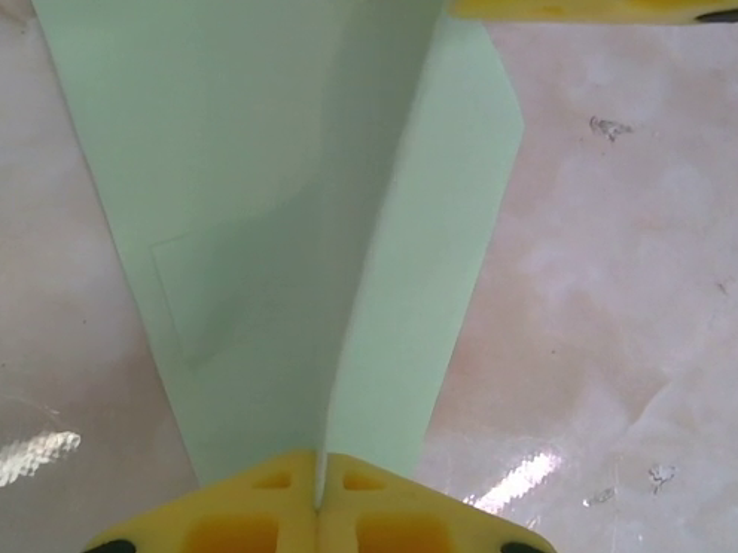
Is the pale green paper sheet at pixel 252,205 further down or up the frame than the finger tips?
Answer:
Up.
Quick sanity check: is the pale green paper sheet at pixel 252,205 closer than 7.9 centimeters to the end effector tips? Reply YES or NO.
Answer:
YES.
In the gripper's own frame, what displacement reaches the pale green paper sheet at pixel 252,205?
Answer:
1.4 centimeters left, 3.2 centimeters up, 4.1 centimeters forward.
